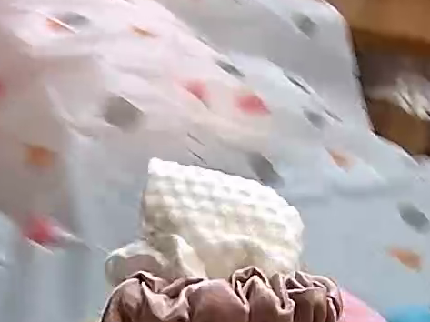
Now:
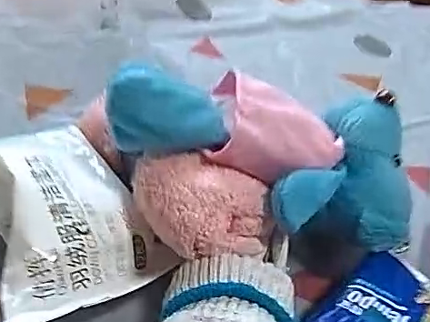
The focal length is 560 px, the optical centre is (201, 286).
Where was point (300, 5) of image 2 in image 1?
[352, 169]
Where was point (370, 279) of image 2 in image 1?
out of view
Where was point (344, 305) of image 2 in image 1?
out of view
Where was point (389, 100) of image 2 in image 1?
out of view
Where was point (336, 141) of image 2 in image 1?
out of view
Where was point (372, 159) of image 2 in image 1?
out of view
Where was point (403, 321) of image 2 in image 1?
out of view
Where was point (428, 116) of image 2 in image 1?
out of view
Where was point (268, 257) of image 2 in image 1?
out of view
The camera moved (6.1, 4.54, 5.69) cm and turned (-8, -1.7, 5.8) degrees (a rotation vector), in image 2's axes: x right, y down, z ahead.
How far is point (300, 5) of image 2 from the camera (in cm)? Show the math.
Match in image 1: (352, 169)
Lens distortion: too large to triangulate
Estimated depth ≈ 43.4 cm
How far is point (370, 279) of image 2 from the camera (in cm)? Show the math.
Match in image 1: out of view, so can't triangulate
Estimated depth ≈ 24.1 cm
